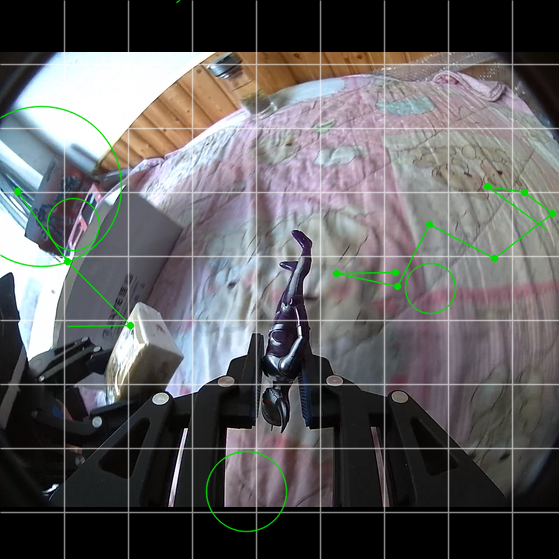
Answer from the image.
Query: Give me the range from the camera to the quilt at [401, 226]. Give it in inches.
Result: 6.0 in
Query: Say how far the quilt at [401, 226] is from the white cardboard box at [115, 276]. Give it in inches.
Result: 13.1 in
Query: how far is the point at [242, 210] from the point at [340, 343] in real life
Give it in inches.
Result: 7.5 in
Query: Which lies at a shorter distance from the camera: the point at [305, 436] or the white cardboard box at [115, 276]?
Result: The point at [305, 436]
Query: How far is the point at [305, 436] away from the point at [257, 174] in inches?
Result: 11.8 in
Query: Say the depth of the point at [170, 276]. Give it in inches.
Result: 10.8 in
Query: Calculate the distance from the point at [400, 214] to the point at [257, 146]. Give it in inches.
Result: 10.8 in
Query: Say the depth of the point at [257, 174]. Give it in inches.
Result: 10.6 in
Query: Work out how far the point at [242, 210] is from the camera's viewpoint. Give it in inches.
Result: 9.9 in
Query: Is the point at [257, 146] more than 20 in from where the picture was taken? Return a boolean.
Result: False
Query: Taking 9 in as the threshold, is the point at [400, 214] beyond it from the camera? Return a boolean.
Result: False
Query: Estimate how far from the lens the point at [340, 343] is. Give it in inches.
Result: 5.6 in
